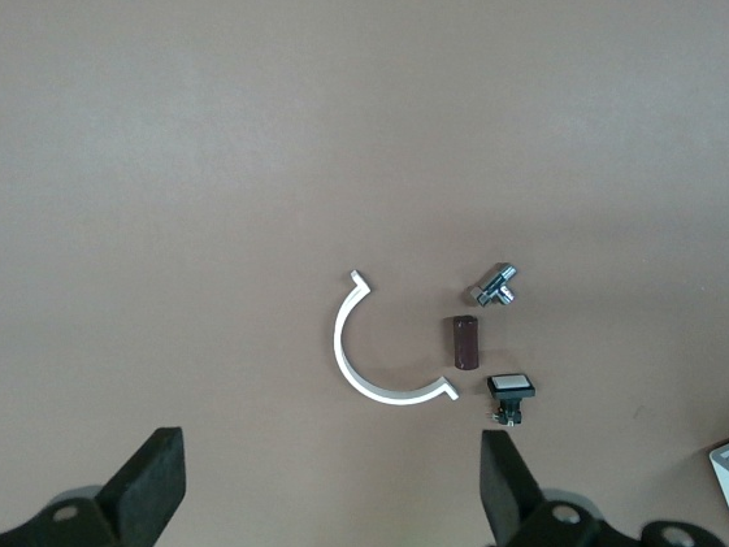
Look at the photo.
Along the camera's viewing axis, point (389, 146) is 58.0 centimetres out.
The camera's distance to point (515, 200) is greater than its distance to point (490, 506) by 45.9 centimetres.
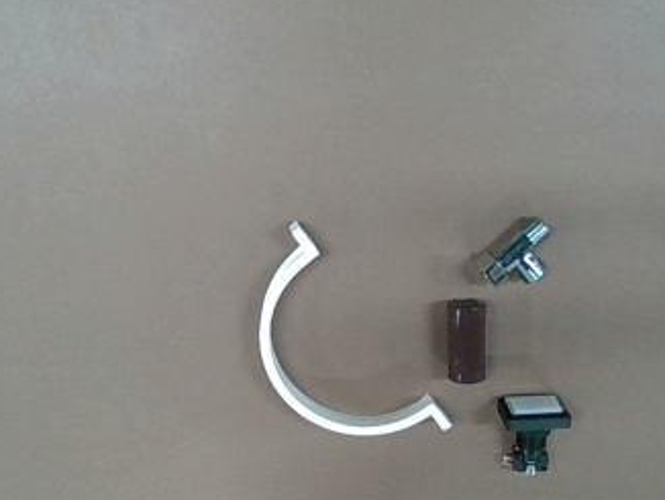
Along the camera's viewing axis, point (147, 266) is 60.5 centimetres out.
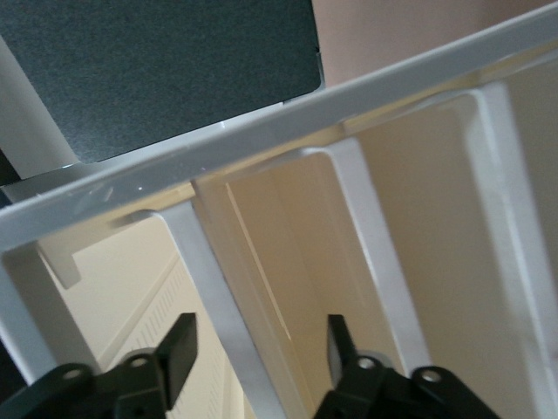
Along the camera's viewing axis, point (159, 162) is 11.4 centimetres out.
